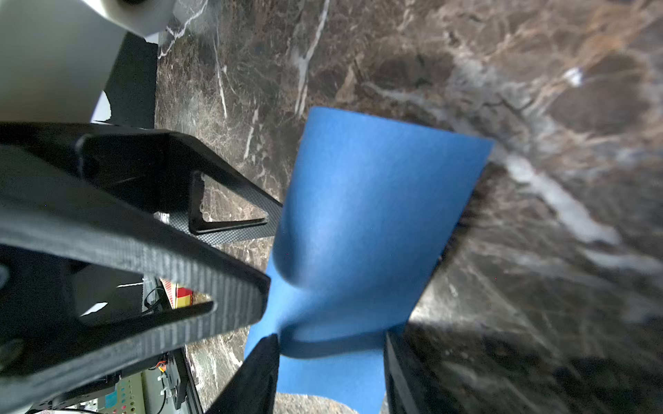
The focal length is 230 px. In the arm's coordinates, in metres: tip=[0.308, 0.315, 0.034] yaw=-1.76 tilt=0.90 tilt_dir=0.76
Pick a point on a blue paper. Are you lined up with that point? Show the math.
Blue paper: pixel (364, 291)
Spot straight below the gripper: (329, 345)
Gap right in the image ~ 0.015 m
Gap up in the image ~ 0.023 m
Image right, in the arm's axes = (cos(yaw), sin(yaw)) = (cos(-1.76), sin(-1.76)) = (-0.188, -0.982)
Image up, in the arm's axes = (-sin(yaw), cos(yaw)) = (0.982, -0.188)
Move = gap right * image right + gap up * image up = 0.015 * (-0.188, -0.982) + 0.023 * (0.982, -0.188) = (0.020, -0.019) m
Goal = tip + move = (0.308, 0.315) + (0.020, -0.019) = (0.328, 0.296) m
Distance to move = sqrt(0.020**2 + (-0.019)**2) = 0.028 m
Lined up (within 0.02 m)? 0.028 >= 0.02, so no
